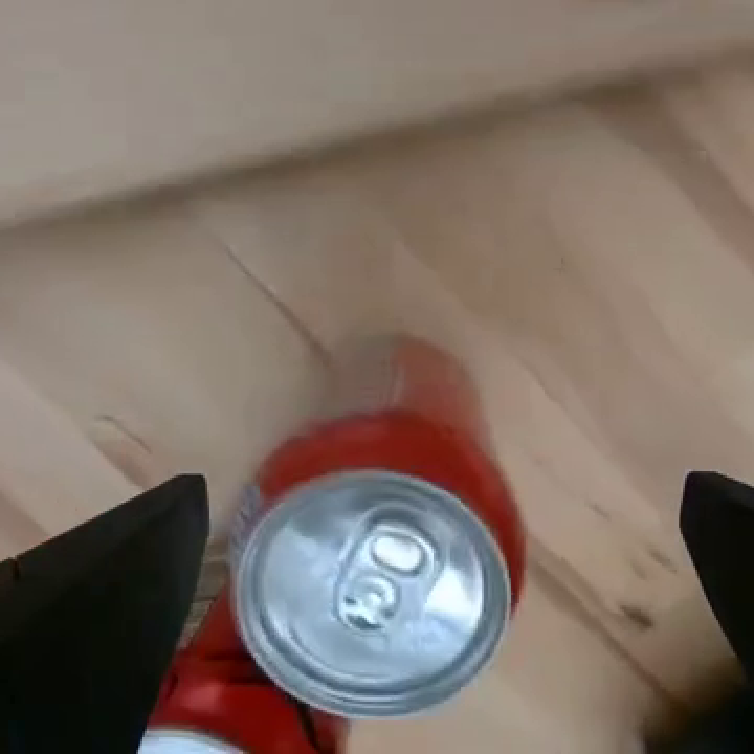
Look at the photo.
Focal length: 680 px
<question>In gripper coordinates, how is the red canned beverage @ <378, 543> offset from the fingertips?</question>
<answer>Left: 0.012 m, down: 0.018 m, forward: 0.012 m.</answer>
